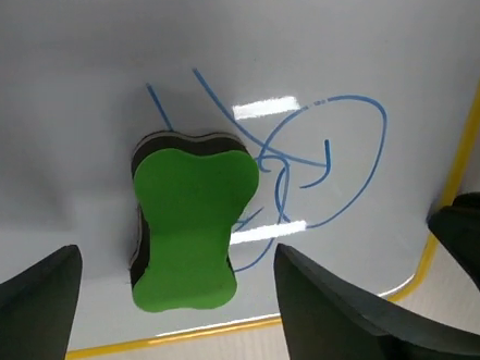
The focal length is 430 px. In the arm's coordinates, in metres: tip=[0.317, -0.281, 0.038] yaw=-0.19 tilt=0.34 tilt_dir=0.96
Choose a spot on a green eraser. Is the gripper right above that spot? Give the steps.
Green eraser: at (196, 183)
Going straight down, the gripper lands at: (174, 245)
Error right in the image ≈ 0.007 m
Error up in the image ≈ 0.025 m
Image right, in the arm's axes = (cos(yaw), sin(yaw)) = (cos(-0.19), sin(-0.19)) = (0.982, -0.189)
Image up, in the arm's axes = (-sin(yaw), cos(yaw)) = (0.189, 0.982)
Move = error right · image right + error up · image up = 0.007 · (0.982, -0.189) + 0.025 · (0.189, 0.982) = (0.012, 0.023) m
New position = tip + move = (0.317, -0.281) + (0.012, 0.023) = (0.329, -0.258) m
Distance to move = √(0.012² + 0.023²) = 0.026 m
Lined up (within 0.02 m)? 0.026 ≥ 0.02, so no
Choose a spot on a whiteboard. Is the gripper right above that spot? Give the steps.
Whiteboard: at (5, 69)
Going straight down, the gripper lands at: (174, 245)
Error right in the image ≈ -0.049 m
Error up in the image ≈ 0.060 m
Image right, in the arm's axes = (cos(yaw), sin(yaw)) = (cos(-0.19), sin(-0.19)) = (0.982, -0.189)
Image up, in the arm's axes = (-sin(yaw), cos(yaw)) = (0.189, 0.982)
Move = error right · image right + error up · image up = -0.049 · (0.982, -0.189) + 0.060 · (0.189, 0.982) = (-0.037, 0.068) m
New position = tip + move = (0.317, -0.281) + (-0.037, 0.068) = (0.280, -0.213) m
Distance to move = √((-0.037)² + 0.068²) = 0.077 m
Lined up (within 0.02 m)? 0.077 ≥ 0.02, so no
